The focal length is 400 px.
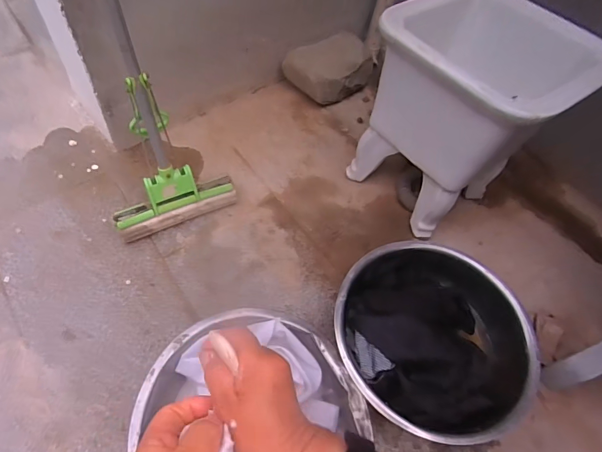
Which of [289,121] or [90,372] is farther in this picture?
[289,121]

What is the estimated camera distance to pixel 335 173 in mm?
1005

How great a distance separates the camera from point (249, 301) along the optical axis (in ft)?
2.62

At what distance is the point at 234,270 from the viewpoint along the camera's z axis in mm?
825

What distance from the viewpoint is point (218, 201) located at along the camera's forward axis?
88.4 centimetres

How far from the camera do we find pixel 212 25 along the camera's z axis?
95.7 cm

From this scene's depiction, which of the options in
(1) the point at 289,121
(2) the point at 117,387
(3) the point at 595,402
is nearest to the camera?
(2) the point at 117,387

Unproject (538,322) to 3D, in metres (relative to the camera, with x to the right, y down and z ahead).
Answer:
(0.468, 0.191, 0.828)

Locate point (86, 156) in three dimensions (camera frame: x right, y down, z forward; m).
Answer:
(-0.541, -0.174, 0.959)

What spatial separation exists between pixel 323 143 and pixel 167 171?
1.437ft

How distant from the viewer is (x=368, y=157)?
922 mm

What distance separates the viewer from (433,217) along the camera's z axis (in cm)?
84.8

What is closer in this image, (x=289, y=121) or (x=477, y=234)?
(x=477, y=234)

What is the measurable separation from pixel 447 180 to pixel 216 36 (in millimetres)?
654

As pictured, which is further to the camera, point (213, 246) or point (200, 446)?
point (213, 246)

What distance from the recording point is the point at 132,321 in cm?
75.8

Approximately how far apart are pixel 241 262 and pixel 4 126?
756mm

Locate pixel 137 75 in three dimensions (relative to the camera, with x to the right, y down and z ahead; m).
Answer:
(-0.280, -0.256, 0.656)

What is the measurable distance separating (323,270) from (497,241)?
40.4cm

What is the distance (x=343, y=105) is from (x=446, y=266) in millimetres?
543

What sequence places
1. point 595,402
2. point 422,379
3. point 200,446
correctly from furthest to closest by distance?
point 595,402 > point 422,379 > point 200,446

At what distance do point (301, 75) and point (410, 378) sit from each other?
0.81 m

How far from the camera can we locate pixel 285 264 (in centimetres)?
85.2
